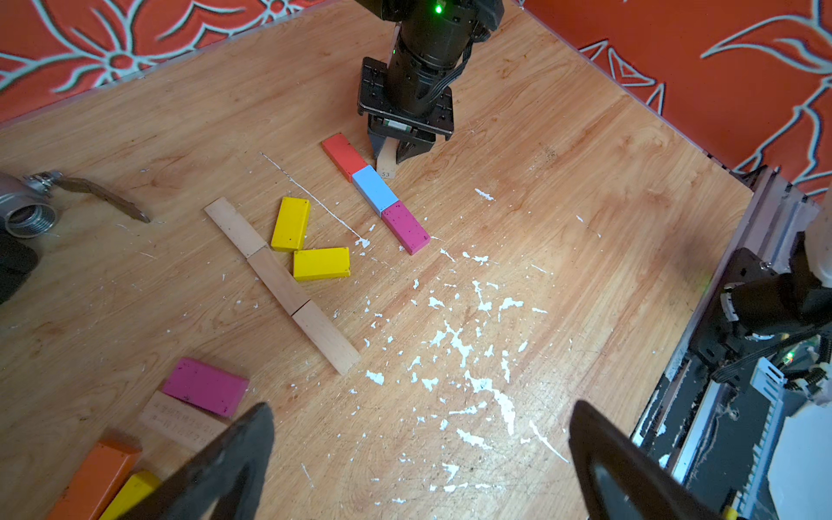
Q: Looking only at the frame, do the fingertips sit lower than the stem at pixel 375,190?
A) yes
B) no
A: A
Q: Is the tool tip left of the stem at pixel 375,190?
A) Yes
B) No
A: B
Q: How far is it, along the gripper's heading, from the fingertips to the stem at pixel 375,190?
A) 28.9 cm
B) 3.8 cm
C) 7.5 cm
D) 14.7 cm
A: A
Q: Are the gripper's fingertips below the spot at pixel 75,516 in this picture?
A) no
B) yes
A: A
